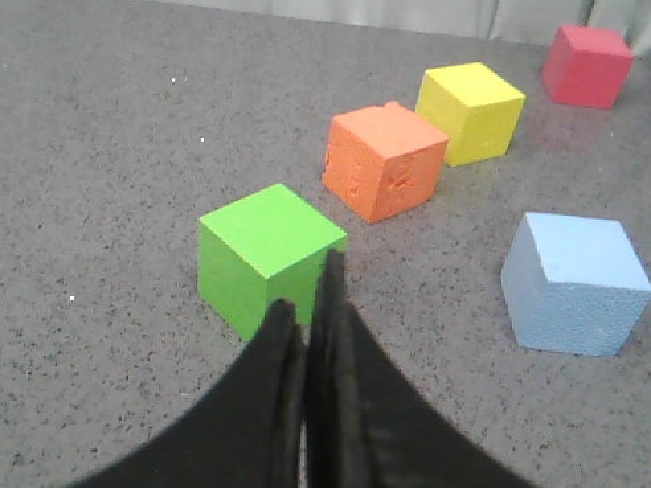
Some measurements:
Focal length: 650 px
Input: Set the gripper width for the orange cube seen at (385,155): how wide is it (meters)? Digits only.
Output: 0.084
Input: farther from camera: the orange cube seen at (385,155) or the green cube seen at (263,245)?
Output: orange cube
